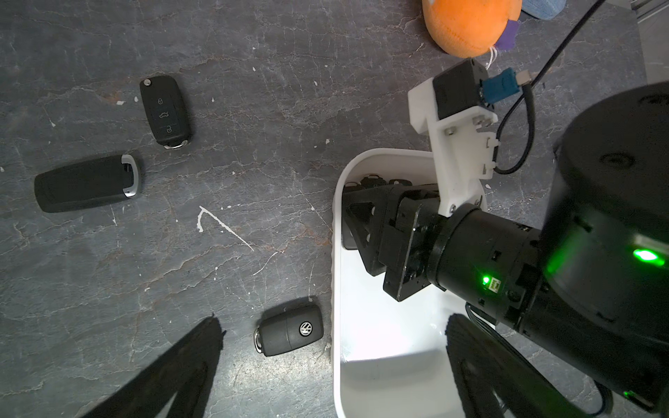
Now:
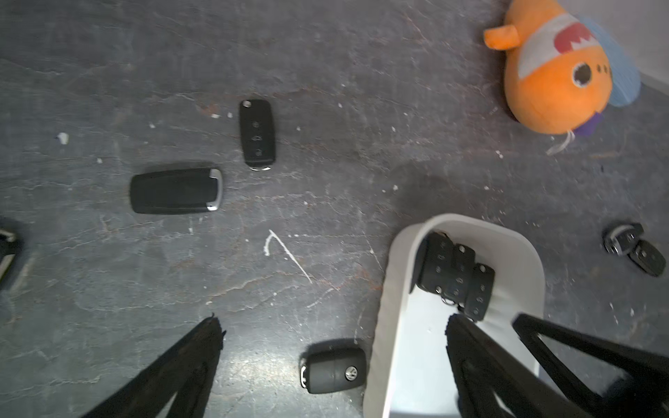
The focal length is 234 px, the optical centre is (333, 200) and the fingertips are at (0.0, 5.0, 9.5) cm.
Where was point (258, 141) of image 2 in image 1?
[166, 118]
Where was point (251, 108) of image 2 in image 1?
[152, 86]
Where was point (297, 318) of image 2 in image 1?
[244, 288]
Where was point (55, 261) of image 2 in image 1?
out of view
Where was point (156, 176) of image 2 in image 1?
[60, 172]
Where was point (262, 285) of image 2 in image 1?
[201, 262]
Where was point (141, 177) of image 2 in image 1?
[44, 175]
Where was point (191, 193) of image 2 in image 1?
[103, 182]
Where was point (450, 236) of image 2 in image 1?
[381, 175]
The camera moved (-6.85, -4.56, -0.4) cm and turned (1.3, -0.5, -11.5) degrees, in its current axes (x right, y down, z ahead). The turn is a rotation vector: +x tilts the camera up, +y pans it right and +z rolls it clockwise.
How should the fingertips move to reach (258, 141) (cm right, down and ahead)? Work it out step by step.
Match in image 1: (166, 118)
Lens distortion: small
Without the rotation = (166, 118) rotated by (-1.3, 0.5, 11.5) degrees = (189, 93)
Parallax in x = 189 - 258 = -69 px
Pixels from centre = 189 - 333 = -144 px
Depth = (focal length * move right - pixels from centre * move ahead) / parallax = (234 * (-6.85) - (-144) * (-0.4)) / (-69) = (-1602.9 - 57.6) / (-69) = -1660.5 / (-69) = 24.1 cm
Right of the camera: about -7.7 cm
Down from the camera: about -5.6 cm
From the fingertips = (right, down, depth) - fingertips = (-7.7, -5.6, 24.1) - (0.0, 5.0, 9.5) = (-7.7, -10.6, 14.6) cm
Would the fingertips close on that exact spot? no
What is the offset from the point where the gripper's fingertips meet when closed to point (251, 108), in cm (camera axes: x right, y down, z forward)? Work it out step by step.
Match in image 1: (152, 86)
Lens distortion: small
Without the rotation = (152, 86) rotated by (-1.3, 0.5, 11.5) degrees = (183, 60)
Parallax in x = 183 - 251 = -68 px
Pixels from centre = 183 - 333 = -150 px
Depth = (focal length * move right - pixels from centre * move ahead) / parallax = (234 * (-6.85) - (-150) * (-0.4)) / (-68) = (-1602.9 - 60) / (-68) = -1662.9 / (-68) = 24.5 cm
Right of the camera: about -8.6 cm
Down from the camera: about -8.9 cm
From the fingertips = (right, down, depth) - fingertips = (-8.6, -8.9, 24.5) - (0.0, 5.0, 9.5) = (-8.6, -13.9, 15.0) cm
Would the fingertips close on that exact spot? no
